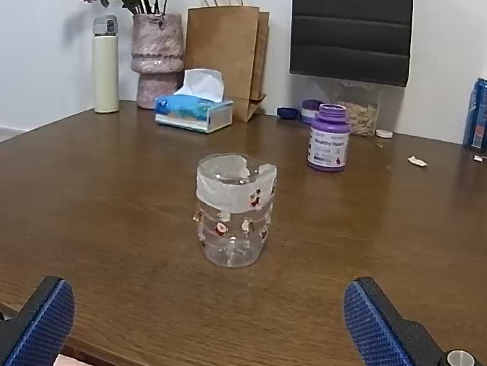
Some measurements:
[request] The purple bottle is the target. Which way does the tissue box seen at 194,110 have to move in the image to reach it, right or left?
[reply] Right
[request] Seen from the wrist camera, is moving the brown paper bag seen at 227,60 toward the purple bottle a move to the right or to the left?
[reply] Right
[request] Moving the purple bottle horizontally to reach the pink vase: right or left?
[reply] Left
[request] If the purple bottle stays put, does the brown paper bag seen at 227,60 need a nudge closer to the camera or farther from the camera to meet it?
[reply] Closer
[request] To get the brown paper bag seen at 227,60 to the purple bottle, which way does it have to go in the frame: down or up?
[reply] Down
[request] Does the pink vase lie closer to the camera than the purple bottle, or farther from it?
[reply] Farther
